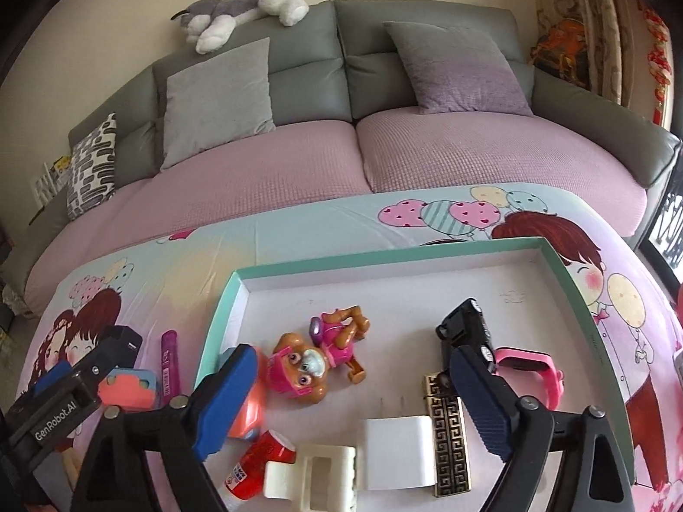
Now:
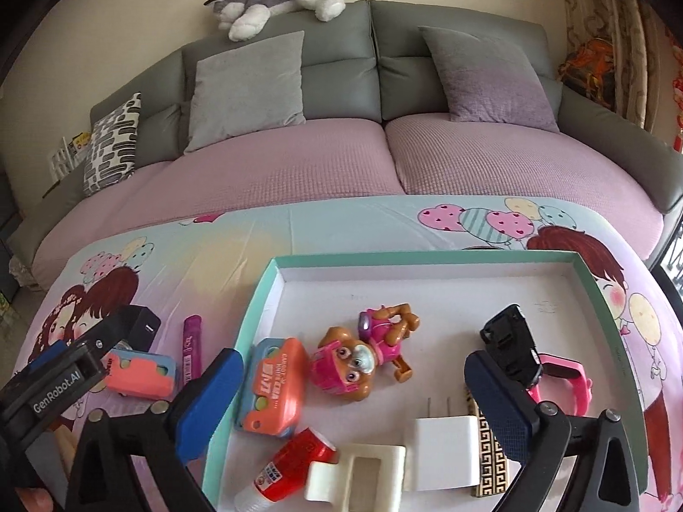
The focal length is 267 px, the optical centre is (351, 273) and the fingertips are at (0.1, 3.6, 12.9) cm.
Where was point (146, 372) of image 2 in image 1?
[131, 387]
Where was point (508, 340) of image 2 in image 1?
[462, 336]
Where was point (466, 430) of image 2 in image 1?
[417, 431]
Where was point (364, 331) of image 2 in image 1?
[315, 336]
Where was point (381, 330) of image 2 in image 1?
[331, 334]
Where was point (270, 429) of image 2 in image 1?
[235, 433]
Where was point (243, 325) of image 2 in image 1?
[208, 337]
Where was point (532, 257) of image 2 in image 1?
[496, 247]
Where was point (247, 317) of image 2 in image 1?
[211, 330]
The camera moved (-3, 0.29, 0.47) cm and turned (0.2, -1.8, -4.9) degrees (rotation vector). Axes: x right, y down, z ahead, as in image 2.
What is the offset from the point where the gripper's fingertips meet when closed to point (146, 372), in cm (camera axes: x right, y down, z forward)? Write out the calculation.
In image 1: (131, 387)
Lens distortion: too large to triangulate
Depth ~ 15.9 cm
Right of the camera ~ -16.7 cm
Down from the camera ~ 8.1 cm
From the fingertips = (right, down, depth) - fingertips = (-16.7, 8.1, 15.9) - (0.1, 3.6, 12.9) = (-16.8, 4.5, 3.0) cm
Is that point where the fingertips would close? no
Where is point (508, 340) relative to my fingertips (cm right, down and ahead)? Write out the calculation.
In image 1: (462, 336)
Lens distortion: too large to triangulate
Depth ~ 14.5 cm
Right of the camera ~ 10.0 cm
Down from the camera ~ 4.3 cm
From the fingertips = (right, down, depth) - fingertips = (10.0, 4.3, 14.5) - (0.1, 3.6, 12.9) = (9.9, 0.7, 1.6) cm
Is that point where the fingertips would close? no
